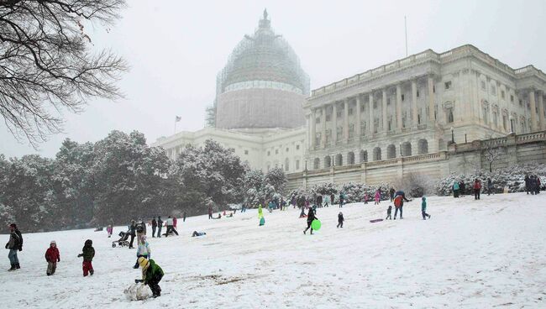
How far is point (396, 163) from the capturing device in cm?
5012

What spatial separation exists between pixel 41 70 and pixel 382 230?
50.9 ft

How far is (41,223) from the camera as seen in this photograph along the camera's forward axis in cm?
5988

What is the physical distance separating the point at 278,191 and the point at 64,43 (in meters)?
46.5

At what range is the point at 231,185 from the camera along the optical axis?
60.3 meters

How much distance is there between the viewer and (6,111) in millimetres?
14375

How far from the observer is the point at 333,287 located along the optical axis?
36.2 ft

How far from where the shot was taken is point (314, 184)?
2298 inches

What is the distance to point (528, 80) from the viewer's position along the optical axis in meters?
73.1

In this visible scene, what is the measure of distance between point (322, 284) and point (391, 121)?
66458mm

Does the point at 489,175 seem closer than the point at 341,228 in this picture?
No

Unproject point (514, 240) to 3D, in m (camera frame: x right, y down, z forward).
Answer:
(8.31, 2.96, 15.41)

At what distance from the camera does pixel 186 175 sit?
57.7 m

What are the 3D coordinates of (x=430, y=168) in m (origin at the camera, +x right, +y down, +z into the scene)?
(16.35, 1.44, 46.47)

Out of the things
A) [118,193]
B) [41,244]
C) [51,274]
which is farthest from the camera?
[118,193]

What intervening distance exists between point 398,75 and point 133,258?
202 feet

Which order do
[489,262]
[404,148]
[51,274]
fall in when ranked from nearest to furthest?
1. [489,262]
2. [51,274]
3. [404,148]

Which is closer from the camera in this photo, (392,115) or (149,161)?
(149,161)

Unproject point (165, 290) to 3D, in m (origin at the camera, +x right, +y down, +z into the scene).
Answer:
(-2.80, 3.54, 11.70)

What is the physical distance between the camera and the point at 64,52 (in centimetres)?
1422

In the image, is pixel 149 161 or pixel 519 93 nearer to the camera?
pixel 149 161

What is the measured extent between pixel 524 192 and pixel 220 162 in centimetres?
3836

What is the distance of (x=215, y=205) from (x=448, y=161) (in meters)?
28.0
